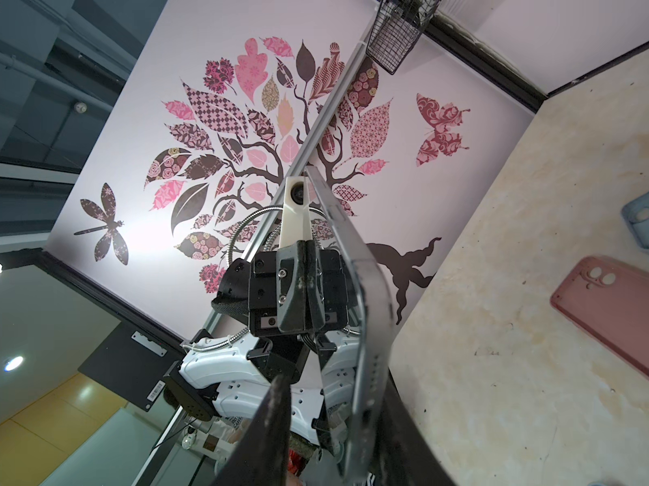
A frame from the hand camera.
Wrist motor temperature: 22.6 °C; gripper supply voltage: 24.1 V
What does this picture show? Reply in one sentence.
A tilted view from a robot's wrist or gripper camera shows a pale tabletop with phone cases on it, robotic equipment, and a wall decorated with a patterned tree.
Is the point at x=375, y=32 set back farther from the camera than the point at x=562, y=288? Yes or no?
yes
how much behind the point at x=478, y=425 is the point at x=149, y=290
40.5 cm
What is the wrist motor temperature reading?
22.6 °C
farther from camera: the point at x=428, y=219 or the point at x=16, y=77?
the point at x=16, y=77
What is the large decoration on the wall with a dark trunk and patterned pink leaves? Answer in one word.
Tree
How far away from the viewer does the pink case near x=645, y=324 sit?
25.4 cm
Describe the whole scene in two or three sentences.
The camera is tilted, looking across a pale, marbled tabletop where a pink case and part of a blue-grey one lie at the right. Black and white robotic equipment and a metal pole stand in the middle. Behind them is a pale wall with a leafy tree, a butterfly and a dragonfly on it, and an indoor space with ceiling lights is visible to the left.
